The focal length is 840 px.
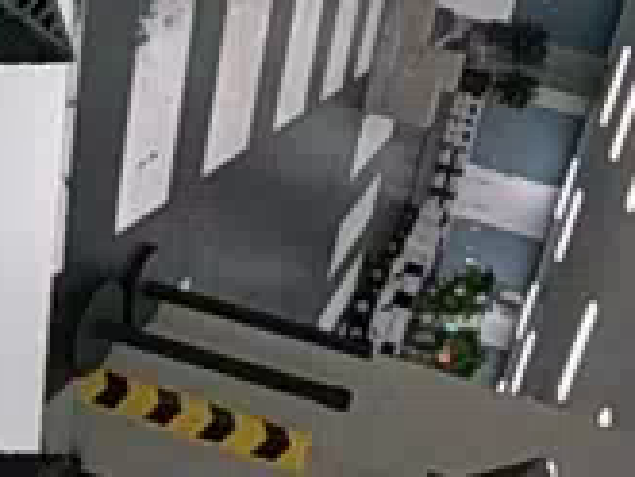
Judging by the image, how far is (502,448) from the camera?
2.919m

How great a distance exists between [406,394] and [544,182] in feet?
42.208

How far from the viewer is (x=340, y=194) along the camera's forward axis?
22.364ft

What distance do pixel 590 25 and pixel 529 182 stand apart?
9.789 feet

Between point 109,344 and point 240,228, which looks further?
point 240,228

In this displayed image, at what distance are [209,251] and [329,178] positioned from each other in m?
2.516

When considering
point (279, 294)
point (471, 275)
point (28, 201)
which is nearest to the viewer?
point (28, 201)

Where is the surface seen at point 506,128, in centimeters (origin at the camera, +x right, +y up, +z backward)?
(347.4, 201.0, -1523.2)

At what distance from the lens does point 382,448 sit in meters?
2.786

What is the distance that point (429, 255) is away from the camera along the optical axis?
1167.6 centimetres

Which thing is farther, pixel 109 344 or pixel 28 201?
pixel 109 344

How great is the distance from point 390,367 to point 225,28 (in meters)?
1.464

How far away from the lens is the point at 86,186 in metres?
2.495

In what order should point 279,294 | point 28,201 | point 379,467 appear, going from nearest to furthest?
point 28,201
point 379,467
point 279,294

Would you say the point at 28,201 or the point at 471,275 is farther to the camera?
the point at 471,275

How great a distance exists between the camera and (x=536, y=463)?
2.085m

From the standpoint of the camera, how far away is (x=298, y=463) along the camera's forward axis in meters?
2.686

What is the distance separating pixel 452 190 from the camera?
49.778 ft

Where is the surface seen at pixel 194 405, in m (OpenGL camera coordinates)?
(-0.400, -0.551, -2.751)

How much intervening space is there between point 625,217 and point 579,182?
465.2 cm

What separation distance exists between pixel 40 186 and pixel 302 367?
264.3 centimetres

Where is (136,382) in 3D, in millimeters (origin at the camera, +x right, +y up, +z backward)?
(-601, -485, -2819)

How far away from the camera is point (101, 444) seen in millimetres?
2886
